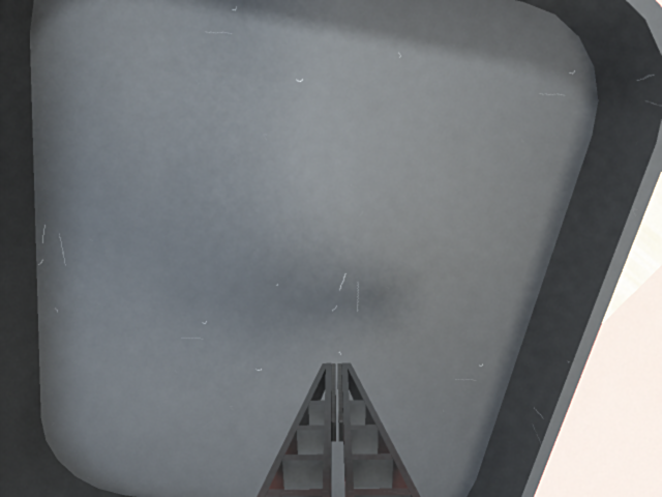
[request] What is the direct line distance between the tray near (310, 230) and the surface at (183, 287)? Round it.
[reply] 7 cm
[request] Estimate depth: the tray near (310, 230). Round it.
[reply] 20 cm
[request] Compute the depth of the surface at (273, 134) in camera coordinates. Round it.
[reply] 19 cm
[request] From this vantage point, how far off is the surface at (362, 152)? Round it.
[reply] 19 cm
[request] What depth does the camera see the surface at (236, 11) at? Round it.
[reply] 18 cm
[request] How far do you reckon the surface at (212, 87) is from the surface at (108, 345)? Round it.
[reply] 13 cm
[request] Need the closer of the surface at (212, 87) and the surface at (108, 345) to the camera.
[reply] The surface at (212, 87)
